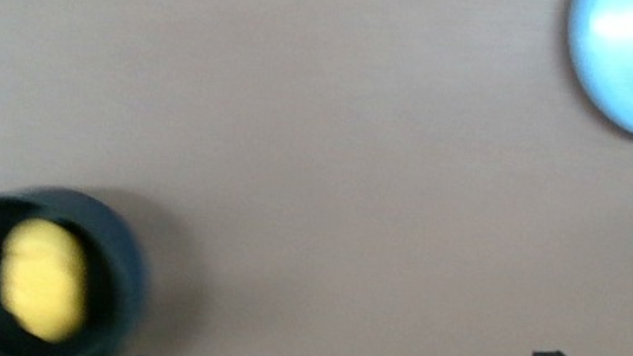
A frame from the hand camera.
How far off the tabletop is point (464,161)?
0.0 centimeters
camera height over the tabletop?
56.5 centimeters
